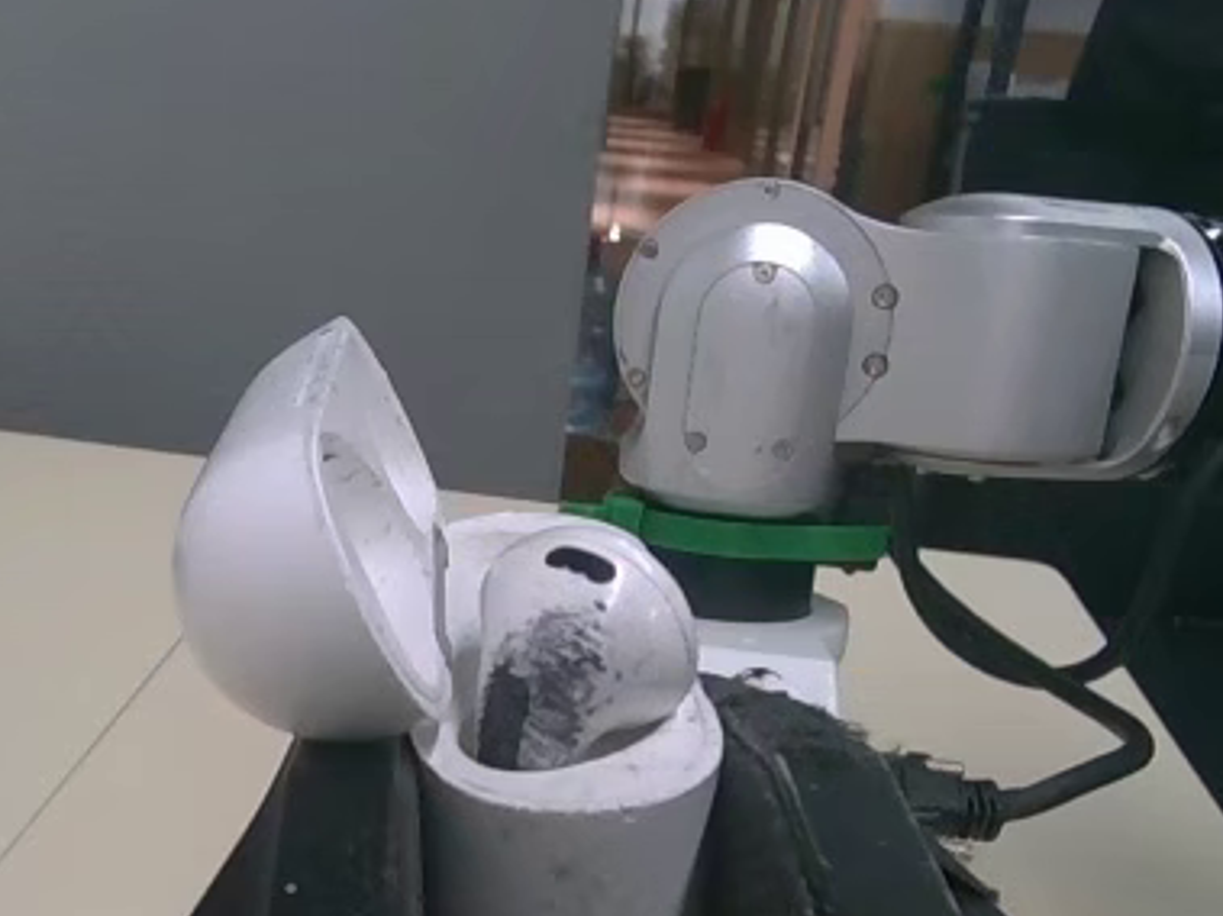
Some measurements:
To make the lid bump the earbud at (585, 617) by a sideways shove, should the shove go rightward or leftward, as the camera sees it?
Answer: rightward
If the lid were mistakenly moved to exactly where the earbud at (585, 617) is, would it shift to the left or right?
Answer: right
